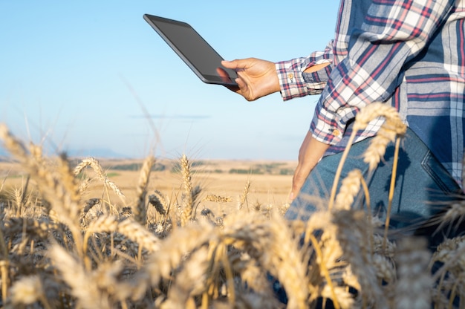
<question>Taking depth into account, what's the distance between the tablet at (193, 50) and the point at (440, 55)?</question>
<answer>roughly 2.0 feet</answer>
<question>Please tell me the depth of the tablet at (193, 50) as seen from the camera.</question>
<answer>roughly 5.3 feet</answer>
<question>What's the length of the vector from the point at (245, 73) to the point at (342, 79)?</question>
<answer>roughly 1.7 feet</answer>
